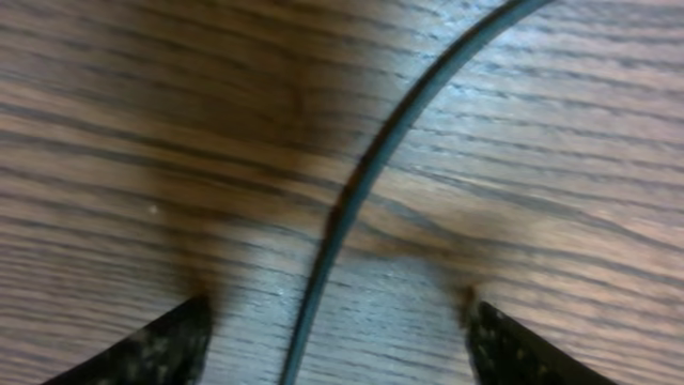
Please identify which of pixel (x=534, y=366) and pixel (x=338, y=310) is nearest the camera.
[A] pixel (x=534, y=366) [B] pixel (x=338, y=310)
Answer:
A
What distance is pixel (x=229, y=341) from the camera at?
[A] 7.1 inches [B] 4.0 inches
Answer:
B
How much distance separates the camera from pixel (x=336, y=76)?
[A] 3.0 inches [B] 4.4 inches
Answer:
A
